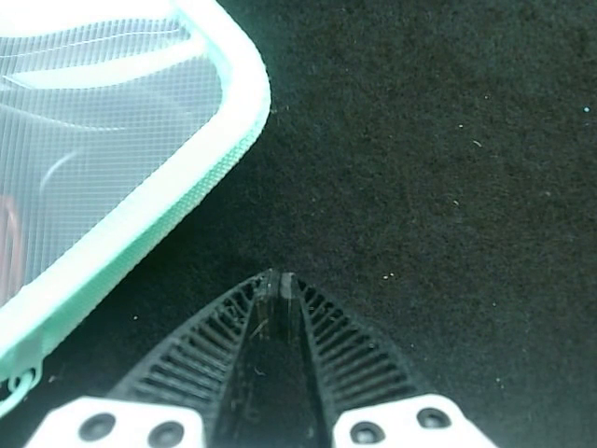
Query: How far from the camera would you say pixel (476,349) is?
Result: about 16.3 cm
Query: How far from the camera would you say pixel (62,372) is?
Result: about 16.9 cm
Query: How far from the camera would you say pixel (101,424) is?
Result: about 7.5 cm
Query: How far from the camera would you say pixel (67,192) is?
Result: about 17.7 cm
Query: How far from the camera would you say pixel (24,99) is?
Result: about 18.3 cm
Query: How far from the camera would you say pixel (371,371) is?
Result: about 9.2 cm
